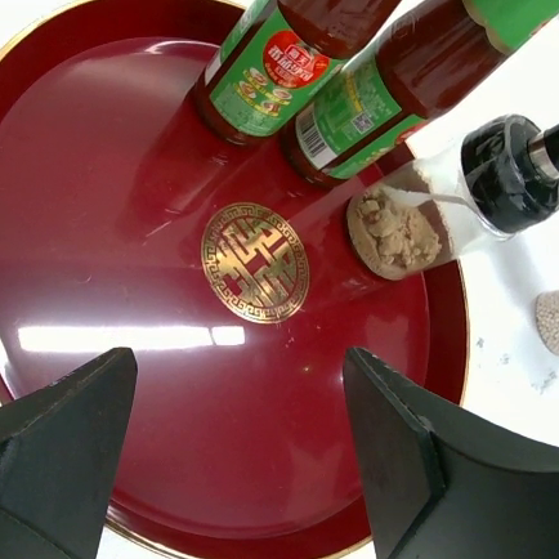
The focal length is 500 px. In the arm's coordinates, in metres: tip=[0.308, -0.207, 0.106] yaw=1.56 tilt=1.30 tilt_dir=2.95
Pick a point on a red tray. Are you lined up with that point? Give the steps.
Red tray: pixel (44, 180)
Where the gripper would land if lowered straight down: (131, 403)
Gap right in the image ≈ -0.050 m
Gap up in the image ≈ 0.094 m
Image right, in the arm's axes = (cos(yaw), sin(yaw)) = (cos(1.56), sin(1.56)) = (0.011, 1.000)
Image up, in the arm's axes = (-sin(yaw), cos(yaw)) = (-1.000, 0.011)
Move = gap right × image right + gap up × image up = -0.050 × (0.011, 1.000) + 0.094 × (-1.000, 0.011) = (-0.095, -0.049) m
New position = tip + move = (0.308, -0.207) + (-0.095, -0.049) = (0.213, -0.256) m
Distance to move = √((-0.095)² + (-0.049)²) = 0.107 m
Lined up (within 0.02 m)? 0.107 ≥ 0.02, so no
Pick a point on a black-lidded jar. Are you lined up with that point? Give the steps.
Black-lidded jar: pixel (417, 219)
Where the gripper would land if lowered straight down: (131, 403)
Gap right in the image ≈ 0.143 m
Gap up in the image ≈ 0.112 m
Image right, in the arm's axes = (cos(yaw), sin(yaw)) = (cos(1.56), sin(1.56)) = (0.011, 1.000)
Image up, in the arm's axes = (-sin(yaw), cos(yaw)) = (-1.000, 0.011)
Move = gap right × image right + gap up × image up = 0.143 × (0.011, 1.000) + 0.112 × (-1.000, 0.011) = (-0.110, 0.144) m
New position = tip + move = (0.308, -0.207) + (-0.110, 0.144) = (0.198, -0.063) m
Distance to move = √((-0.110)² + 0.144²) = 0.181 m
Lined up (within 0.02 m)? 0.181 ≥ 0.02, so no
